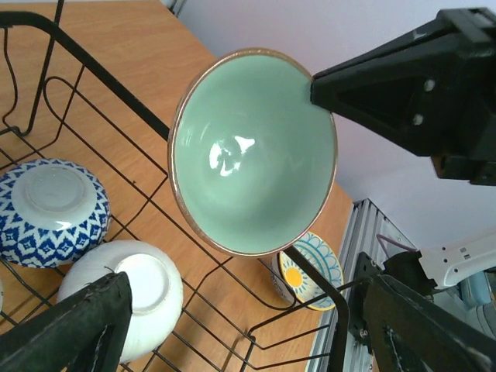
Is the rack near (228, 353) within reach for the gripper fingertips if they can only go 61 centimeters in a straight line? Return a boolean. true
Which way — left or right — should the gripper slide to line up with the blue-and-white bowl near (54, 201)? left
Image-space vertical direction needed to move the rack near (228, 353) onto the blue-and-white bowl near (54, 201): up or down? up
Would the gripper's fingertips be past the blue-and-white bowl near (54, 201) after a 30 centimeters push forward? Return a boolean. true
